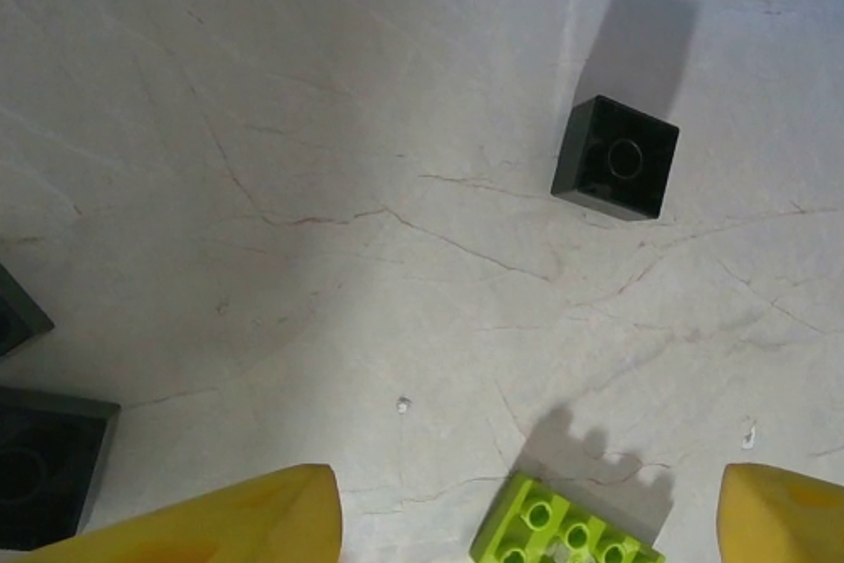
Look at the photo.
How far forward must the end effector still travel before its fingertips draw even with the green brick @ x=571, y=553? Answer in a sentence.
For the fingertips to be even with the green brick @ x=571, y=553, the arm must advance 8 centimetres.
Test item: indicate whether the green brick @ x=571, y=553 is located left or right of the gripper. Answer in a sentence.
Measured against the claw, the green brick @ x=571, y=553 lies right.
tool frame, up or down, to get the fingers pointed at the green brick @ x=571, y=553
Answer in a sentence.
To aim directly at the green brick @ x=571, y=553, the end effector must shift, in its own frame, down.
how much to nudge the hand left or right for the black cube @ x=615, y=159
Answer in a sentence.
The side offset from the fingertips to the black cube @ x=615, y=159 works out to 3 centimetres to the right.
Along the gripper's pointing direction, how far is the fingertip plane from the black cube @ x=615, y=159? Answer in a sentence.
The axial distance from the jaws to the black cube @ x=615, y=159 is 13 centimetres.
